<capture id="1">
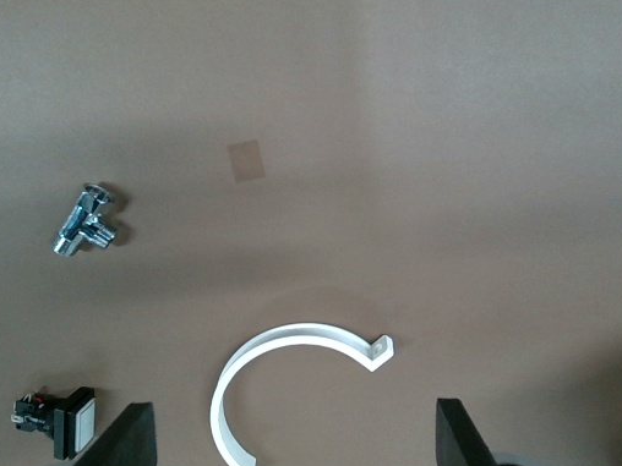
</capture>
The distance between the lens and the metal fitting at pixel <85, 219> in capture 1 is 36 centimetres.
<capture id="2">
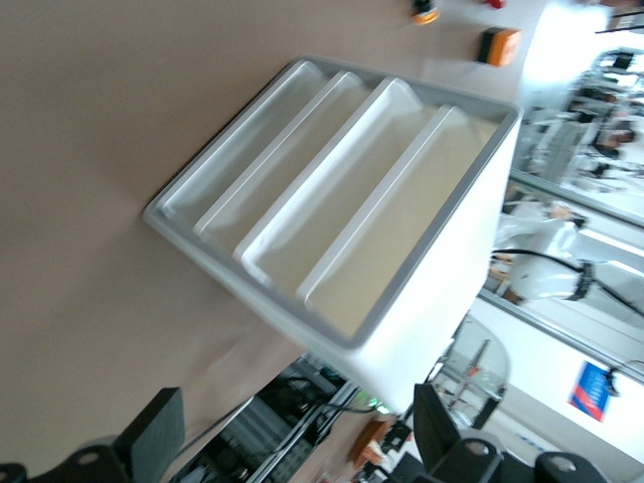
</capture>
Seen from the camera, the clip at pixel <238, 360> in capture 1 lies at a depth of 39 centimetres.
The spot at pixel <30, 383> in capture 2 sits 41 centimetres from the camera.
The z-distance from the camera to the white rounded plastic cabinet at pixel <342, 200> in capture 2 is 38 centimetres.
